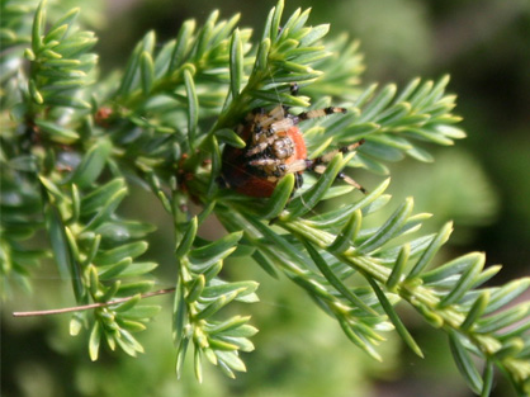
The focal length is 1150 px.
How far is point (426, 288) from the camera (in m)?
0.16
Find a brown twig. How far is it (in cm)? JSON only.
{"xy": [90, 305], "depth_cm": 16.4}
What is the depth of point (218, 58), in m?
0.18
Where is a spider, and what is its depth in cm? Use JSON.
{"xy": [275, 151], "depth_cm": 16.4}
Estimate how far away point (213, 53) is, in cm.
18.2
